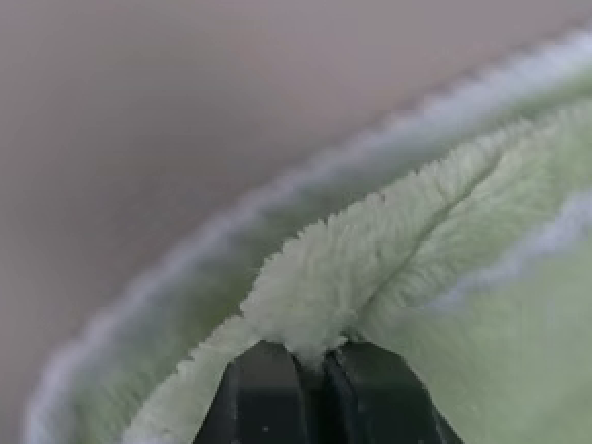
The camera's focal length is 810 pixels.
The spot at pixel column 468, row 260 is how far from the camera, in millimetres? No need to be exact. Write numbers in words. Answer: one hundred nineteen millimetres
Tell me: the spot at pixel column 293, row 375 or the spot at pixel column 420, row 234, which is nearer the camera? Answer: the spot at pixel column 293, row 375
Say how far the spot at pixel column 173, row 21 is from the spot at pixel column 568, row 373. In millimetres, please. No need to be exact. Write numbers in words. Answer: one hundred millimetres
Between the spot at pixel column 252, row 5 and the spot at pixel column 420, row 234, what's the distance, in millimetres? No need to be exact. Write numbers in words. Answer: seventy-six millimetres
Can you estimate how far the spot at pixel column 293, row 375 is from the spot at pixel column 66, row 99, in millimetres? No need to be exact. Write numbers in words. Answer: ninety-two millimetres
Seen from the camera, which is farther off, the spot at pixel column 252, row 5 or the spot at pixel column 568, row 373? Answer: the spot at pixel column 252, row 5
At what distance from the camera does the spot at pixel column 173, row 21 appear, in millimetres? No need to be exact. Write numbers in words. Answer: one hundred sixty-four millimetres
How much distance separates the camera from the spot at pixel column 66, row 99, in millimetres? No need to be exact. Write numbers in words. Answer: one hundred fifty-two millimetres
